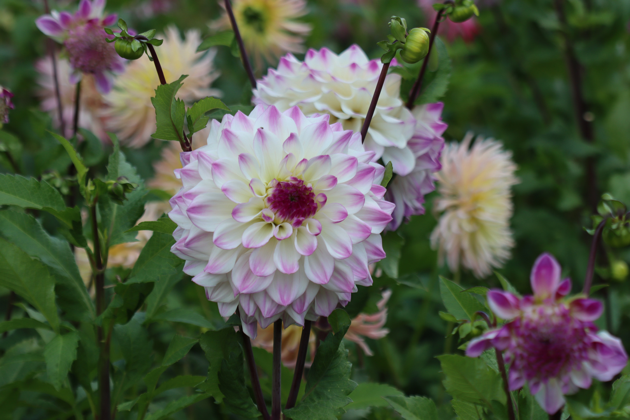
> Could you work out the distance between the white dahlia bloom at (280,216) and the flower center disc at (291,201)? Roughly is fine. Reply in plain English.
Roughly 1 cm in a straight line.
> between the dark red stem at (424,63) and the flower center disc at (291,201) which is further from camera
Reply in plain English.
That would be the dark red stem.
> what depth is the white dahlia bloom at (280,216) at
Roughly is fine. Reply in plain English.
Somewhere near 41 cm.
> whether the pale yellow dahlia at (475,206) is farther from the viewer than the thin branch at (299,365)
yes
> How far off is the dark red stem at (424,63) from the thin branch at (299,365)? Roughly is fine. Reply in plain English.
Roughly 21 cm.
> Which one's nearer, pixel (244,139) or pixel (194,72)? Reply in plain English.
Pretty sure it's pixel (244,139).
